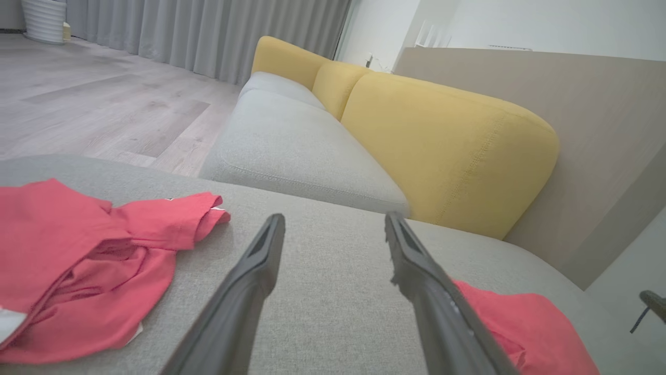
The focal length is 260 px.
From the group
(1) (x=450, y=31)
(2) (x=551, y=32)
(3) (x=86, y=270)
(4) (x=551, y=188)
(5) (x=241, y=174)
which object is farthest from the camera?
(1) (x=450, y=31)

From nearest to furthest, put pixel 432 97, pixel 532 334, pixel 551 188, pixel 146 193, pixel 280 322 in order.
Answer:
pixel 280 322 < pixel 532 334 < pixel 146 193 < pixel 551 188 < pixel 432 97

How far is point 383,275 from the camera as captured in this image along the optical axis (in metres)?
0.317

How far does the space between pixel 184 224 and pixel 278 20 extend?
12.099 ft

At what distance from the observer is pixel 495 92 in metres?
0.974

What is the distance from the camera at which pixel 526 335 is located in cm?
25.4

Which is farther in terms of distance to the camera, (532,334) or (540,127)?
(540,127)

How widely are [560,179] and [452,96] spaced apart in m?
0.390

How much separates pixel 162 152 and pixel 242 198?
103.7 cm

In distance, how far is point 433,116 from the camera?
80.0 centimetres

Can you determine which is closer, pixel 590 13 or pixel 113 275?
pixel 113 275

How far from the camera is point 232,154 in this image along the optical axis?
59.1cm

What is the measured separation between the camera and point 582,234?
2.089 ft

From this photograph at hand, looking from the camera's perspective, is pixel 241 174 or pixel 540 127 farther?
pixel 540 127

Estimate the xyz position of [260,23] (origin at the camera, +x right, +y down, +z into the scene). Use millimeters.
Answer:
(-889, -2166, 3078)

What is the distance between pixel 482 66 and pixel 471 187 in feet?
2.347

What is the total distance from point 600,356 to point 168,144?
157.8cm

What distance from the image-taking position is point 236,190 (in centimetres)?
40.3

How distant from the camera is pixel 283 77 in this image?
2584 mm

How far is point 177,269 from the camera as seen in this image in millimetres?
229

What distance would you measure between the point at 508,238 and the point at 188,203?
0.912m

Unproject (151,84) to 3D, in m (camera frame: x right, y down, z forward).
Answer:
(-1.504, -0.945, 2.049)

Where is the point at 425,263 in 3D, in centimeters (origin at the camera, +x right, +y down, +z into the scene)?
(2.8, 1.9, 7.6)
